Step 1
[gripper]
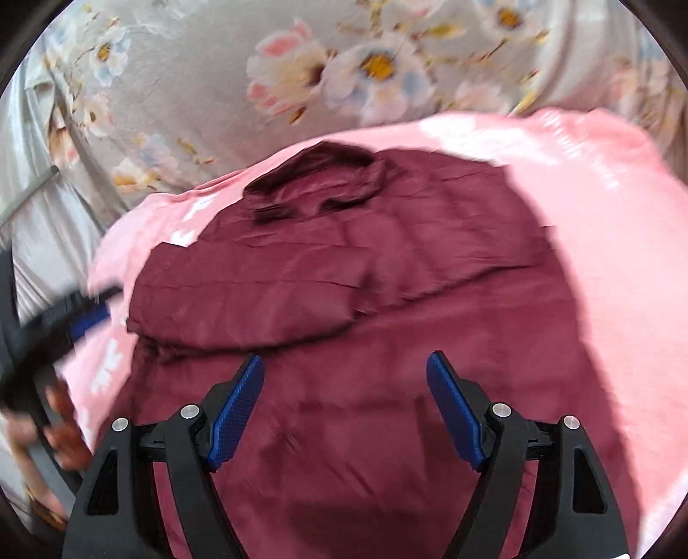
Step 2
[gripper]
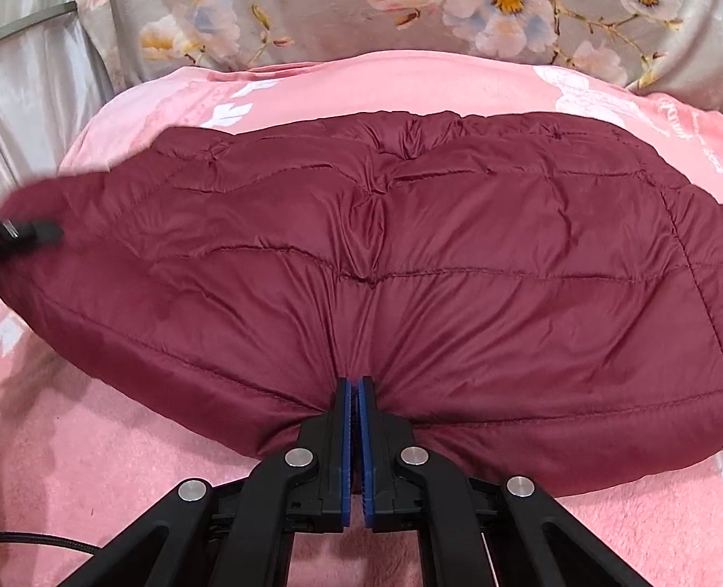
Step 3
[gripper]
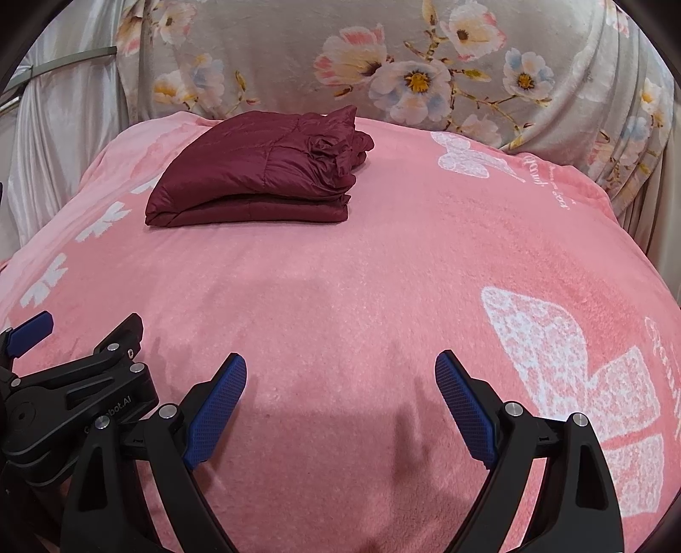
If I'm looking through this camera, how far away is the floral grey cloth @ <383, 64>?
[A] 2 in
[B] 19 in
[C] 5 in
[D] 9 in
B
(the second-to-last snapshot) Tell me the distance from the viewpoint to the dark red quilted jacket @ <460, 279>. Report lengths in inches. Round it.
5 in
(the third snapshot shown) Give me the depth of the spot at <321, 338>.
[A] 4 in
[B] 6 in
B
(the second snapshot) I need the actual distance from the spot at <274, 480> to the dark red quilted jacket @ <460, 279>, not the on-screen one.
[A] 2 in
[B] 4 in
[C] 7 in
B
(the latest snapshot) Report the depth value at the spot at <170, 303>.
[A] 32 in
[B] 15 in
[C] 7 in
C
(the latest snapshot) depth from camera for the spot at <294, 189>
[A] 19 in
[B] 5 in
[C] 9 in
C
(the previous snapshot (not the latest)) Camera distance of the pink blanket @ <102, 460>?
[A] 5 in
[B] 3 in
A
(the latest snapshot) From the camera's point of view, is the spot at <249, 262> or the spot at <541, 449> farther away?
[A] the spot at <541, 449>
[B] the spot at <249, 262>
B
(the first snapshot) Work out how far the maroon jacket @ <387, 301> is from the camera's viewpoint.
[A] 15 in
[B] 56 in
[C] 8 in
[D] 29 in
C
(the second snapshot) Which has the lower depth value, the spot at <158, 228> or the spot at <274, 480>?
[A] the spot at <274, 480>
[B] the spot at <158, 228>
A
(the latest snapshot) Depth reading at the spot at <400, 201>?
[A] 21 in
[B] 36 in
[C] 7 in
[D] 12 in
D
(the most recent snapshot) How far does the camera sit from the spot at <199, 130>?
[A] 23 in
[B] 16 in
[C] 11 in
A
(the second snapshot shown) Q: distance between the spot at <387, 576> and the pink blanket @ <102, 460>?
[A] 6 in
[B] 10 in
A
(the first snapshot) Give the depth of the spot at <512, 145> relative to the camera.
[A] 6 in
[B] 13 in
B
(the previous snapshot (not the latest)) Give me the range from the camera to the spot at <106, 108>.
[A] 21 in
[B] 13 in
A
